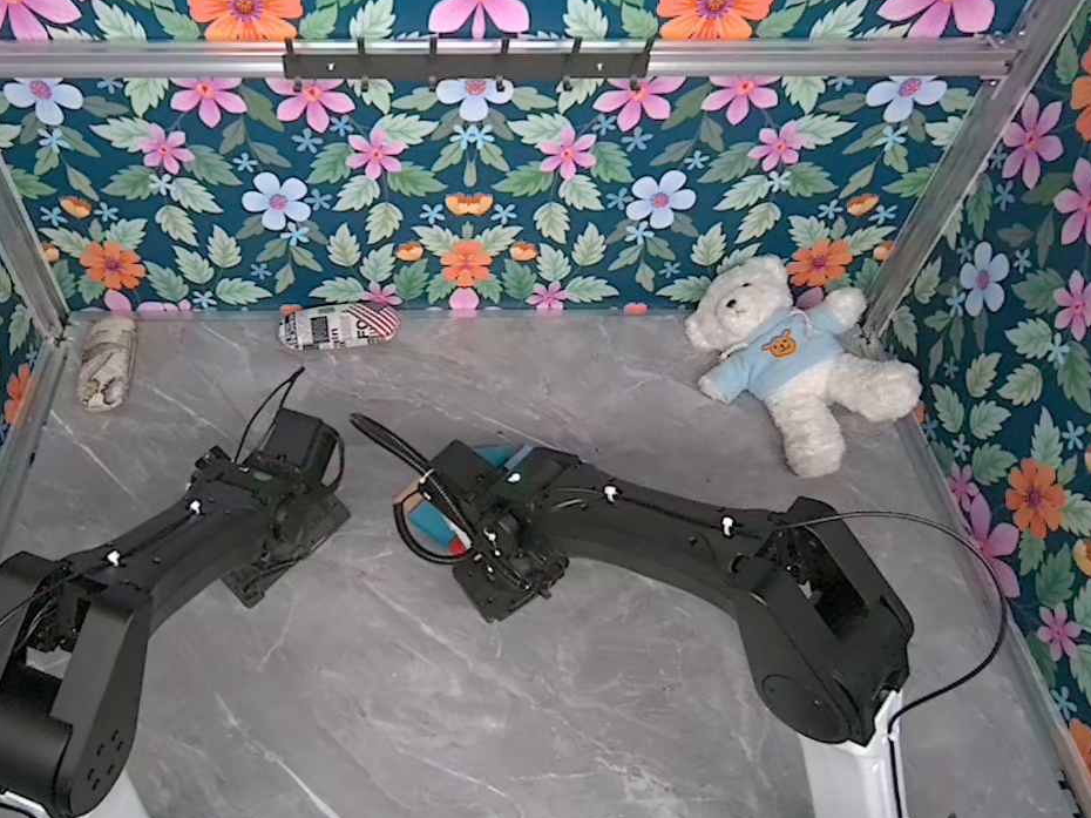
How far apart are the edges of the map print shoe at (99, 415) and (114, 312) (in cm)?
16.2
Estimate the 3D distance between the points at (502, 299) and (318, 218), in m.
0.290
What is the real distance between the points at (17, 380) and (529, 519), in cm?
84.0
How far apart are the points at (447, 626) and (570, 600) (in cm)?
14.0
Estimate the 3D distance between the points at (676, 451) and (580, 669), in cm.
32.6
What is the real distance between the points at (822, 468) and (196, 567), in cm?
75.8
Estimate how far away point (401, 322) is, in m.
1.205
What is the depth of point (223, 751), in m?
0.858
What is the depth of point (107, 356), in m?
1.132
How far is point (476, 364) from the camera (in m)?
1.174
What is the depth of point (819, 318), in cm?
107.8
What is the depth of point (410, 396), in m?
1.133
